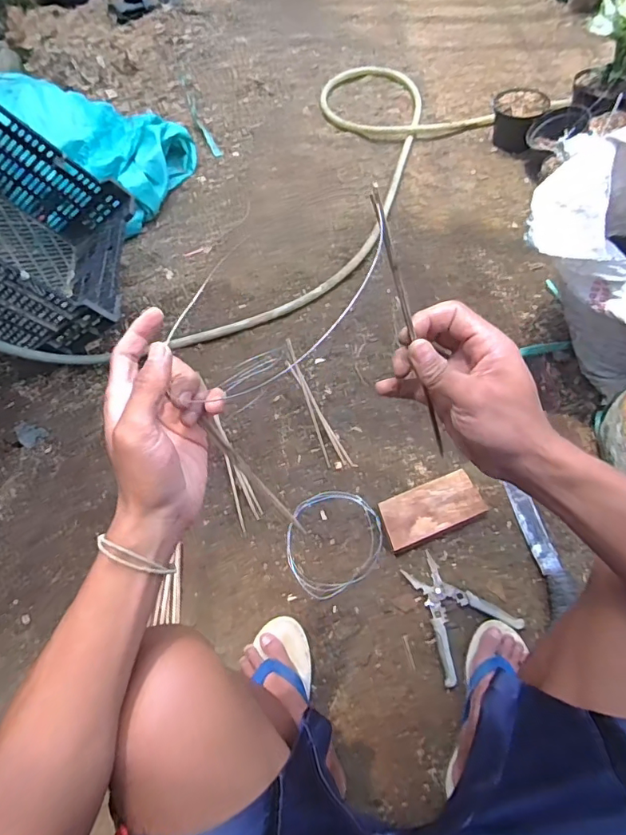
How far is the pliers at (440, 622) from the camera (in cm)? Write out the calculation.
Edges: (426, 550), (452, 688)
True span across the view: about 22.8 cm
Span in pixels = sqrt((452 - 426)^2 + (688 - 550)^2) = 140 px
Focal length: about 500 px
Depth = focal length * true span / span in pixels = 500 * 22.8 / 140 = 81.4 cm
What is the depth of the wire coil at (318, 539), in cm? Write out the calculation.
Edges: (328, 491), (328, 599)
True span across the view: about 19.1 cm
Span in pixels = 599 - 491 = 108 px
Depth = focal length * true span / span in pixels = 500 * 19.1 / 108 = 88.4 cm
